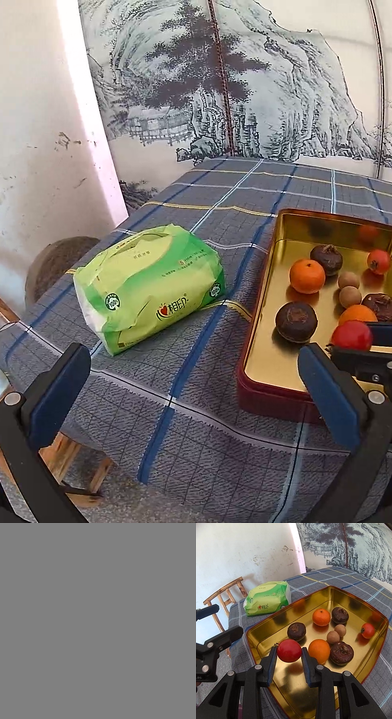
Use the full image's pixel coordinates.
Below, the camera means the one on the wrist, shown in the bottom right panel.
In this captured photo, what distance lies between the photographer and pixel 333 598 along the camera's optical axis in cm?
24.0

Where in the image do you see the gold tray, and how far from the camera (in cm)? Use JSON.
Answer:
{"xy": [264, 628], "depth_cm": 17.3}

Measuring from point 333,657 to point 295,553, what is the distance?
107.9 cm

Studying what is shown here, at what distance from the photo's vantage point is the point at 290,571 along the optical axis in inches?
37.45

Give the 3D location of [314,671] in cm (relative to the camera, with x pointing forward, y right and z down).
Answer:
(7.0, 1.8, 4.2)

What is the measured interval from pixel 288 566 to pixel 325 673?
1062 millimetres

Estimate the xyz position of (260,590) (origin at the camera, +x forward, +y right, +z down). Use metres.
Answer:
(0.231, -0.089, -0.083)

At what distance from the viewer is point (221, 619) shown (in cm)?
74.7

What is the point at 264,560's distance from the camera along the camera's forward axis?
737 millimetres

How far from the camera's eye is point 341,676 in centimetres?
6.2

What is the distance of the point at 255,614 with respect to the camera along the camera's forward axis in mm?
247

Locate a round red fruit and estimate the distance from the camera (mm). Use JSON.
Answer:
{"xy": [289, 650], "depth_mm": 103}

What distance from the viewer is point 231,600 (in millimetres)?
625

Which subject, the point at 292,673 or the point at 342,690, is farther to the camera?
the point at 292,673

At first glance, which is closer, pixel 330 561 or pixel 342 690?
pixel 342 690

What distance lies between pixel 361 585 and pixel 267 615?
1.375ft

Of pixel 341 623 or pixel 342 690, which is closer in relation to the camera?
pixel 342 690

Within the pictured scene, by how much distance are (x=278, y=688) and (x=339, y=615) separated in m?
0.18

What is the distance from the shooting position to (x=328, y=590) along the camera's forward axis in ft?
0.73
